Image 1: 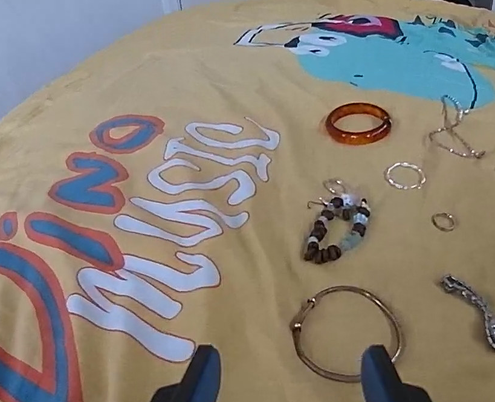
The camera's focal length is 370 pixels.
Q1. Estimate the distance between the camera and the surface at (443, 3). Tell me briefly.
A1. Estimated at 977 millimeters.

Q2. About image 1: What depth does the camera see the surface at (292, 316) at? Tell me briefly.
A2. Maybe 226 millimeters.

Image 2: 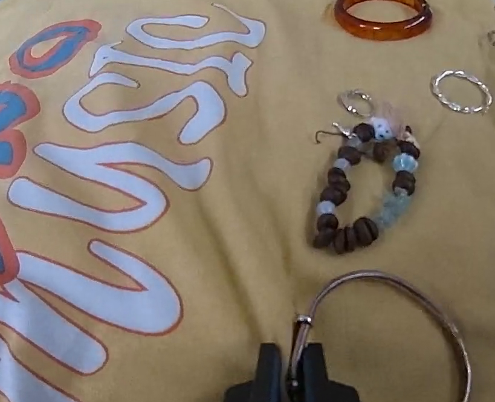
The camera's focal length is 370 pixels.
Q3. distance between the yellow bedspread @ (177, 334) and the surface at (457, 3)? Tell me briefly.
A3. Approximately 325 millimeters.

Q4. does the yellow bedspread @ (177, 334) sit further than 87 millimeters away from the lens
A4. yes

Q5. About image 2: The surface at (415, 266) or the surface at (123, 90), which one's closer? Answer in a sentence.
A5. The surface at (415, 266) sits closer.

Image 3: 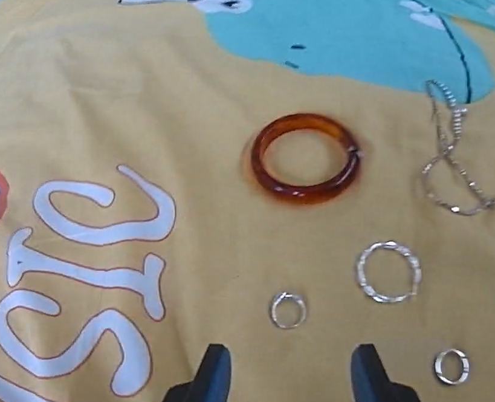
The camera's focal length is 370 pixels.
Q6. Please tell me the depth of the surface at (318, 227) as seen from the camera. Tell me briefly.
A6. Close to 225 millimeters.

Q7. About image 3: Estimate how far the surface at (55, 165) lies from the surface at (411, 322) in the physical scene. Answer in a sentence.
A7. I'd say 265 millimeters.

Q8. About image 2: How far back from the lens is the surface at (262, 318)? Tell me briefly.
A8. Somewhere near 126 millimeters.

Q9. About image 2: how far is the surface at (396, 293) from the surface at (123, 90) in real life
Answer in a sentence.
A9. I get 184 millimeters.

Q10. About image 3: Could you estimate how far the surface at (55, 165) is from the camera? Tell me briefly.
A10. Around 254 millimeters.

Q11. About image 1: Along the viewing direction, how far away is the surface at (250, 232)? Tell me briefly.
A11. Roughly 282 millimeters.

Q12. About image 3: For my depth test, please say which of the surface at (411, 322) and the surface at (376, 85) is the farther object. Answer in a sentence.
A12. The surface at (376, 85) is farther.

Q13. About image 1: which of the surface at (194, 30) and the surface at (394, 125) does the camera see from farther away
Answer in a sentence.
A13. The surface at (194, 30) is deeper.

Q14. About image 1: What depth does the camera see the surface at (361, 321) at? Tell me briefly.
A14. Estimated at 220 millimeters.

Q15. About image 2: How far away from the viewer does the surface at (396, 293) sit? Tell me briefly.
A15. About 129 millimeters from the camera.

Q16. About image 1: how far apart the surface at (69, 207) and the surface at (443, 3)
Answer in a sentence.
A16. It's about 1221 millimeters.

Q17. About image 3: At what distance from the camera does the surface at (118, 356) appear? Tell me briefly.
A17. 172 millimeters from the camera.

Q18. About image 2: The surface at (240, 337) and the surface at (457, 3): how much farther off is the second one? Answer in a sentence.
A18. That's about 128 millimeters.

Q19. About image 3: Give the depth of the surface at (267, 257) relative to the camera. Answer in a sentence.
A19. The camera is 214 millimeters from the surface at (267, 257).

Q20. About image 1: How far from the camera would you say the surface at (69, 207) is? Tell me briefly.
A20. Somewhere near 333 millimeters.

